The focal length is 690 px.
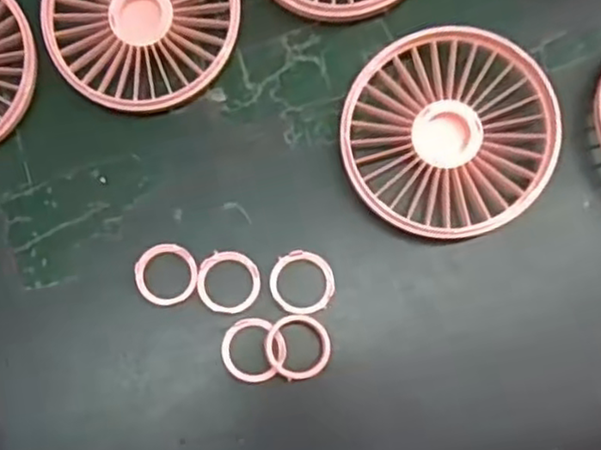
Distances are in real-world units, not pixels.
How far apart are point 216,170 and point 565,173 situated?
0.501 feet

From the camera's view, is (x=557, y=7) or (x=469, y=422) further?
(x=557, y=7)

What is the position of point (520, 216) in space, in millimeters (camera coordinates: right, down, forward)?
(91, -2, 316)

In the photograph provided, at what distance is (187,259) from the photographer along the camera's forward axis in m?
0.303

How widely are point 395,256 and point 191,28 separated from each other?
138 millimetres

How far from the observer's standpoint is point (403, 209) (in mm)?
313

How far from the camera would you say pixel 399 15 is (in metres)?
0.339

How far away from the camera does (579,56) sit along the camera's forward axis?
33.9 centimetres

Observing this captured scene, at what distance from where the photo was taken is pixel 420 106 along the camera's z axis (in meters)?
0.321

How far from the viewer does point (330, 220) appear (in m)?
0.313

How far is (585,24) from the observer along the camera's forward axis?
1.117ft

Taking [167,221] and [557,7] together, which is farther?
[557,7]

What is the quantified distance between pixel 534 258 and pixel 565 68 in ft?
0.285

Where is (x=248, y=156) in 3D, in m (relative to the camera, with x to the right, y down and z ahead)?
(-0.025, -0.030, 0.320)

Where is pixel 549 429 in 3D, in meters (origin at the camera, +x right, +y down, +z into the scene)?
(0.102, 0.087, 0.302)

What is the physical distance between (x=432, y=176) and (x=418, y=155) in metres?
0.011

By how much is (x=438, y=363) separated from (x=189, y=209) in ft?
0.423

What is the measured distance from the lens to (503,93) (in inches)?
13.00

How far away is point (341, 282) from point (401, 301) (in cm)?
2.7

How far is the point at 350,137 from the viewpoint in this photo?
12.36 inches
